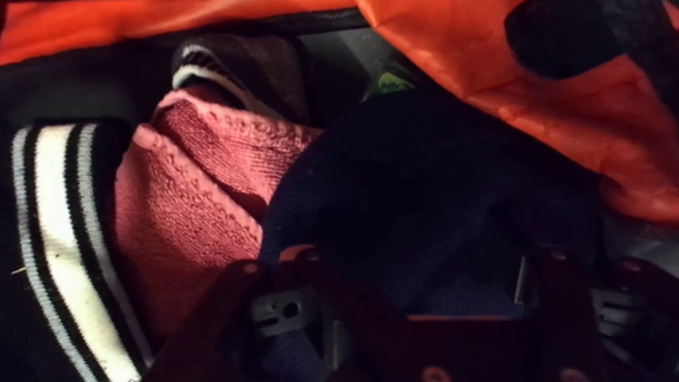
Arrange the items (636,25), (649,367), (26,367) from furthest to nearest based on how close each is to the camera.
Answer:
(26,367) > (636,25) > (649,367)

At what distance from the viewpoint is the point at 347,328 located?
0.090m

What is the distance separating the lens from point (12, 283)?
0.170 m

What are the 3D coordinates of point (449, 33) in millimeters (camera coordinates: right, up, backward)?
(44, 65, -160)

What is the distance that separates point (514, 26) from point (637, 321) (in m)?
0.110

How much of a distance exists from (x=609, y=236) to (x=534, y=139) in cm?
5.1

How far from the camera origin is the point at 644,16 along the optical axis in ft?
0.441

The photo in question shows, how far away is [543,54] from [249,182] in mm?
133

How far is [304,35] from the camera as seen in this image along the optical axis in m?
0.201

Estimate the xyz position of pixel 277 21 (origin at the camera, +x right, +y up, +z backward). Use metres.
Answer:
(-0.032, 0.085, -0.193)

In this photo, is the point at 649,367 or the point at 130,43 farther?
the point at 130,43

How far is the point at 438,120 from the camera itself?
0.509 feet

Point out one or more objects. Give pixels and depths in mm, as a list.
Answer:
- dark head sock (424, 175): 151 mm

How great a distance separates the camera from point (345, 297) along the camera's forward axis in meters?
0.095

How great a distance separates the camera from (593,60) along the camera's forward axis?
144mm

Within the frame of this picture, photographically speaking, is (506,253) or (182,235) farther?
(182,235)

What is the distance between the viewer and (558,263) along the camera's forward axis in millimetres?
118
